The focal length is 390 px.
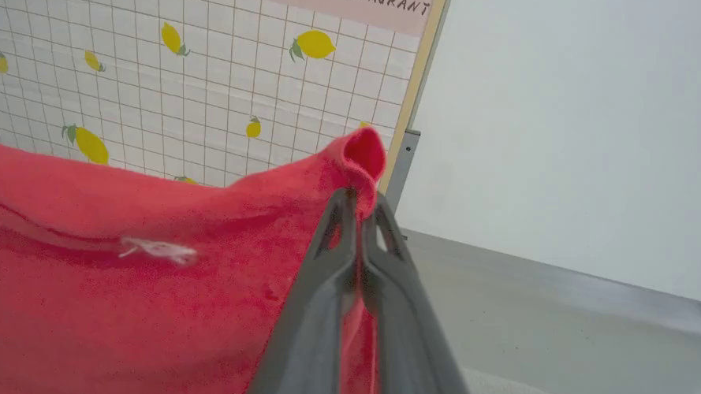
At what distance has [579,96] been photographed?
85.1 cm

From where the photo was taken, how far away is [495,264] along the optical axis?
115.2 centimetres

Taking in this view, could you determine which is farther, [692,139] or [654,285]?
[654,285]

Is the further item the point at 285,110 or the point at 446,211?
the point at 446,211

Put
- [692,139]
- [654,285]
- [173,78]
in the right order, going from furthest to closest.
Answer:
[654,285] > [692,139] > [173,78]

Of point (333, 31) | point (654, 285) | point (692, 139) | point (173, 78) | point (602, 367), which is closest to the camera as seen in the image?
point (333, 31)

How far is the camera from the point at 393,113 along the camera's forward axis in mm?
759

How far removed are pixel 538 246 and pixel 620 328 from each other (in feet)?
1.064

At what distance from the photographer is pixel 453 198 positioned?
1.035m

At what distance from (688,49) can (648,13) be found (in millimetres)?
122

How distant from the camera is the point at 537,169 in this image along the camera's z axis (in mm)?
957

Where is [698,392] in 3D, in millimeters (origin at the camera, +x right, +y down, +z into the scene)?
(841, 473, 959)

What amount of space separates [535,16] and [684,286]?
0.867 metres

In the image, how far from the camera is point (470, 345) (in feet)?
3.101

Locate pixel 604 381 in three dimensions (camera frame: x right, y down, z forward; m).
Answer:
(0.591, 0.430, 0.938)

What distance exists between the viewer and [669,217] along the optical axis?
3.202ft

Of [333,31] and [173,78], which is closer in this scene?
[333,31]

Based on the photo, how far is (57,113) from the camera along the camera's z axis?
0.871 meters

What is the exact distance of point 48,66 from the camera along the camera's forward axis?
0.808 meters

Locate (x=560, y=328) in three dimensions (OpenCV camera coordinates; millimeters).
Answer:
(550, 342, 1053)

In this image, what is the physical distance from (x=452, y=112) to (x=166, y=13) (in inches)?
25.39

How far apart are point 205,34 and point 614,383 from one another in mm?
1190

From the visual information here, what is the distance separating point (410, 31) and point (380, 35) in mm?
54
